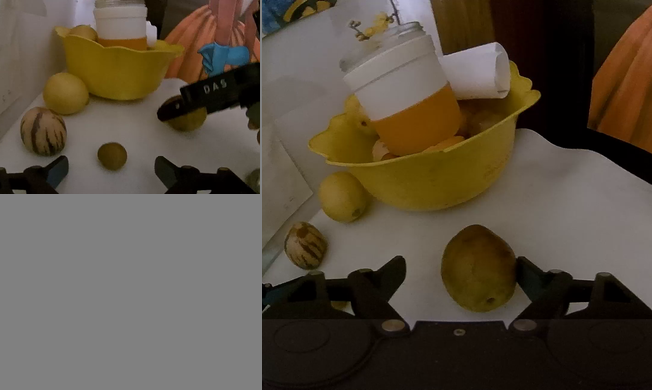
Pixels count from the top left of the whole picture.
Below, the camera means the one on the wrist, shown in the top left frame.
Width of the lime @ (111,156) please. Use millimetres.
29 millimetres

The lime @ (111,156) — depth in millimetres?
156 millimetres

